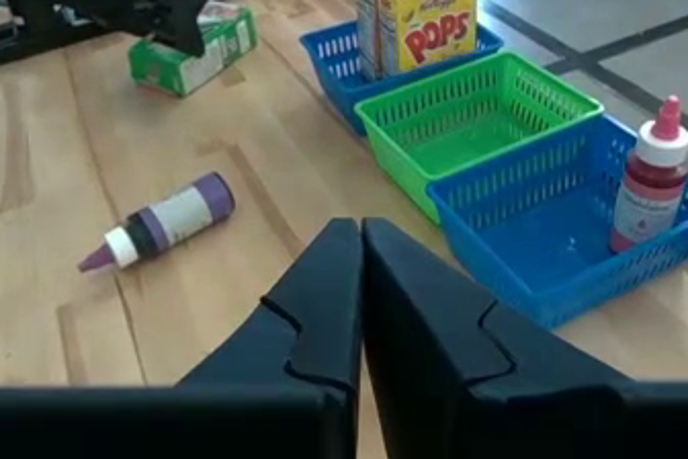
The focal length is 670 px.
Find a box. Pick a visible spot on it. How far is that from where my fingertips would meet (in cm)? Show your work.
Where the fingertips would meet: at (372, 255), depth ~ 10.9 cm
Box: at (168, 70), depth ~ 65.6 cm
Ahead = object depth - fingertip depth = 65.6 - 10.9 = 54.7 cm
Right of the fingertips ~ -14.7 cm
Down from the fingertips ~ -8.8 cm
Total distance = sqrt(ahead**2 + right**2 + down**2) = sqrt(54.7**2 + (-14.7)**2 + (-8.8)**2) = 57.3 cm
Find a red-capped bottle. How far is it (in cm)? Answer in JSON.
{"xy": [654, 181], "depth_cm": 39.1}
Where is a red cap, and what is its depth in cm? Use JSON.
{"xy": [668, 115], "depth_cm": 37.5}
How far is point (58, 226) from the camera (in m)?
0.533
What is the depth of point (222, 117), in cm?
62.8
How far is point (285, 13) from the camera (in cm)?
79.1
